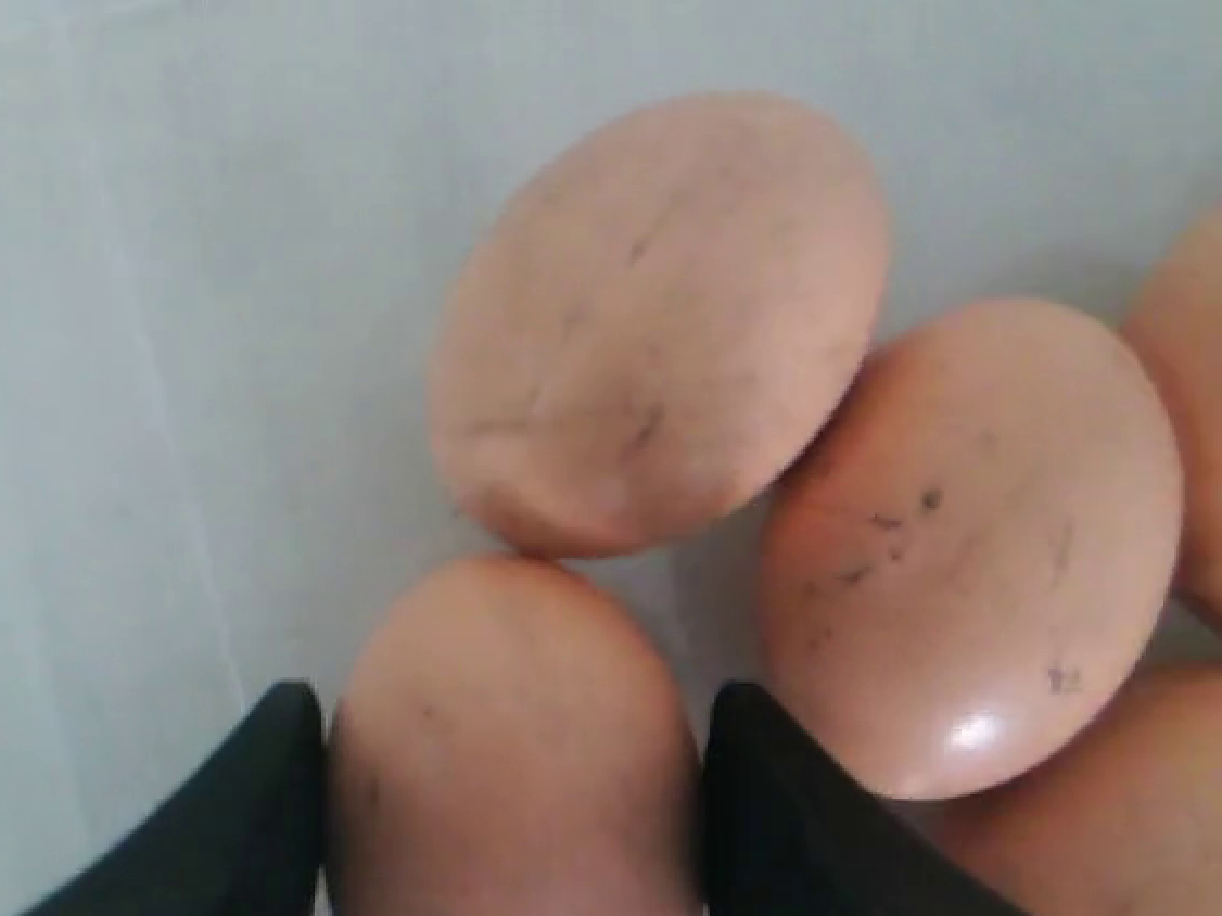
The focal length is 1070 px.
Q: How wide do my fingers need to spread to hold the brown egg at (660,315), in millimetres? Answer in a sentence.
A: The estimated width of the brown egg at (660,315) is 38 mm.
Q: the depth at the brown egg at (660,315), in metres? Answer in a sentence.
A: From where the picture was taken, the brown egg at (660,315) is about 0.096 m away.
